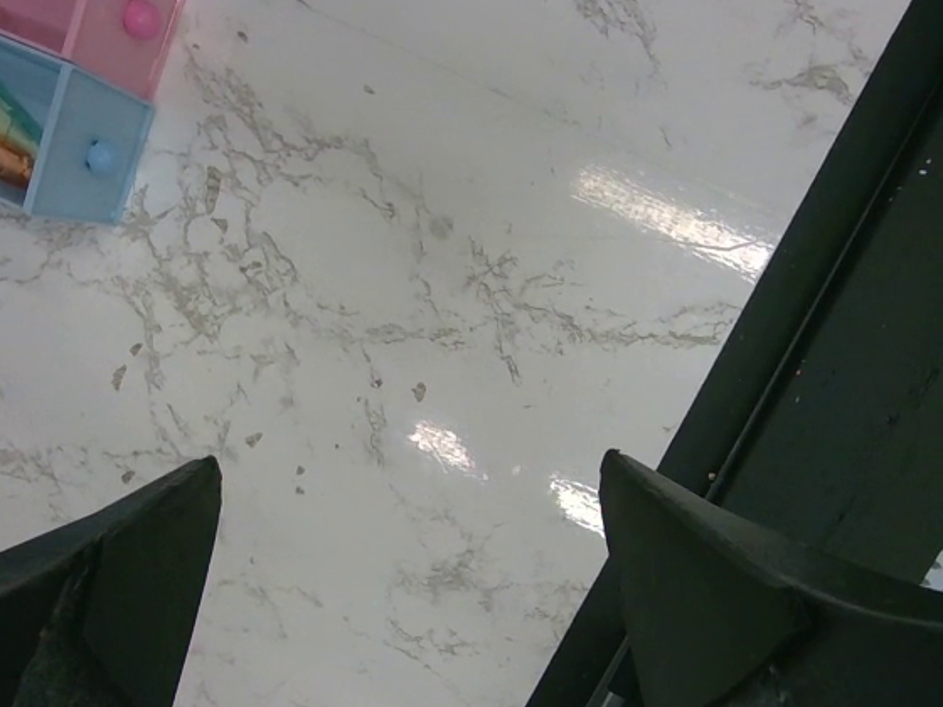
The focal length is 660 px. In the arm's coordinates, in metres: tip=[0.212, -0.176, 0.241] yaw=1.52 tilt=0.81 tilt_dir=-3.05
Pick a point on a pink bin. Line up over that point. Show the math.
Pink bin: pixel (110, 26)
Spot straight below the gripper: (470, 385)
Gap right in the picture ≈ -0.173 m
Gap up in the picture ≈ 0.182 m
Picture right, in the arm's axes = (cos(yaw), sin(yaw)) = (cos(1.52), sin(1.52)) = (0.051, 0.999)
Picture up, in the arm's axes = (-sin(yaw), cos(yaw)) = (-0.999, 0.051)
Move = gap right · picture right + gap up · picture up = -0.173 · (0.051, 0.999) + 0.182 · (-0.999, 0.051) = (-0.191, -0.164) m
Target = tip + move = (0.212, -0.176) + (-0.191, -0.164) = (0.021, -0.340) m
Length of the move = √((-0.191)² + (-0.164)²) = 0.252 m
Already lined up (within 0.02 m)? 0.252 ≥ 0.02, so no
